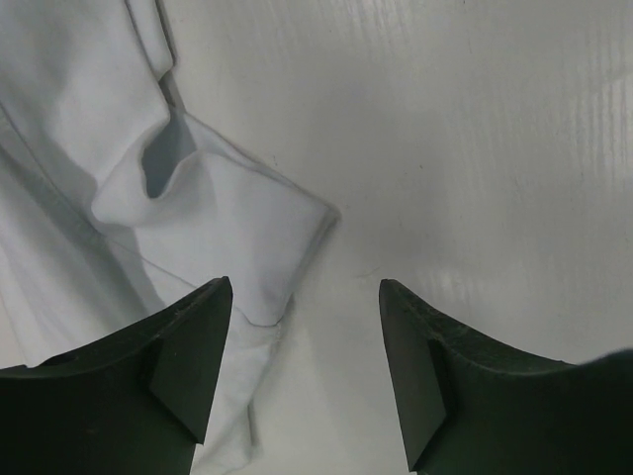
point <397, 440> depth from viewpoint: 20.3cm
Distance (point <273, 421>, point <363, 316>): 9.9cm
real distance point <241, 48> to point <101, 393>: 13.7cm
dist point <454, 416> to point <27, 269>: 17.4cm
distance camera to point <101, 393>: 6.3cm
